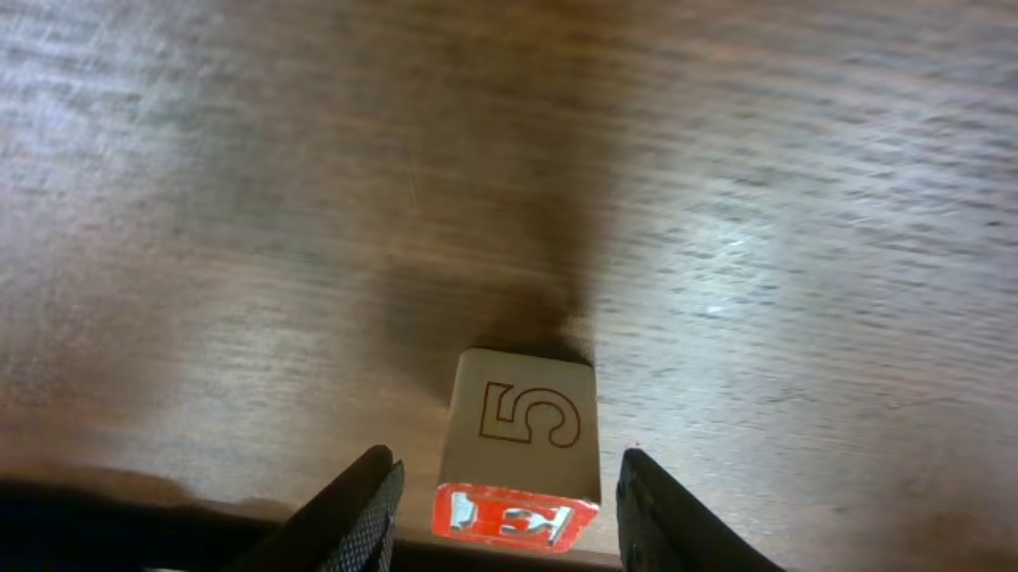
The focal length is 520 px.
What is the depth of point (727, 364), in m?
0.108
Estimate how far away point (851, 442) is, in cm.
12.6
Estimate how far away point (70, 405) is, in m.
0.149
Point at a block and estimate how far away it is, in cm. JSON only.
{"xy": [517, 499], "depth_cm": 9.4}
